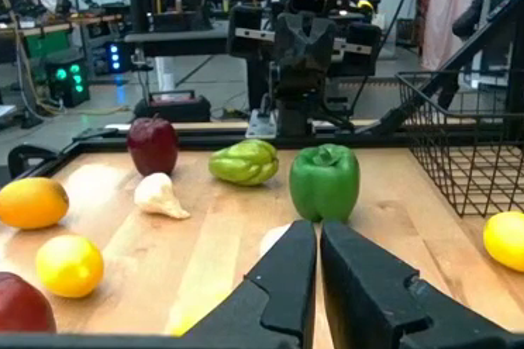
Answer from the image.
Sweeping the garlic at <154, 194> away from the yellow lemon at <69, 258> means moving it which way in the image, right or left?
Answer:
right
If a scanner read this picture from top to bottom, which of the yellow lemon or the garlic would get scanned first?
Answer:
the garlic
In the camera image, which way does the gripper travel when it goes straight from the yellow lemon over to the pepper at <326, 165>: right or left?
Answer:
right
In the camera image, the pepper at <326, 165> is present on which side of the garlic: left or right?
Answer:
right
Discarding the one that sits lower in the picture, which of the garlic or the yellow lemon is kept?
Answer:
the garlic
